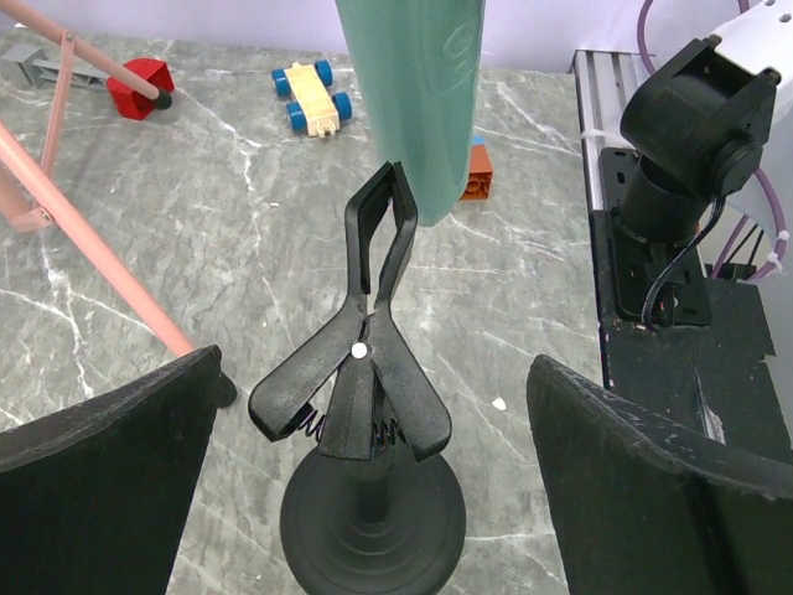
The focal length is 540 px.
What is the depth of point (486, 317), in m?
0.411
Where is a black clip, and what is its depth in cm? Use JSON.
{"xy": [357, 346], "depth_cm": 13.5}
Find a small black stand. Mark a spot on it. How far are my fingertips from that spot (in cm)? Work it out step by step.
Where the fingertips would meet: at (371, 363), depth ≈ 14.9 cm
Small black stand: at (371, 526), depth ≈ 31.0 cm
Forward = object depth − fingertip depth = 31.0 − 14.9 = 16.1 cm
Right of the fingertips ≈ -0.7 cm
Down from the fingertips ≈ 11.3 cm
Straight-line distance = √(forward² + right² + down²) = √(16.1² + (-0.7)² + 11.3²) = 19.7 cm
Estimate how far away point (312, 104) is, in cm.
53.0
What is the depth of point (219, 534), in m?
0.316
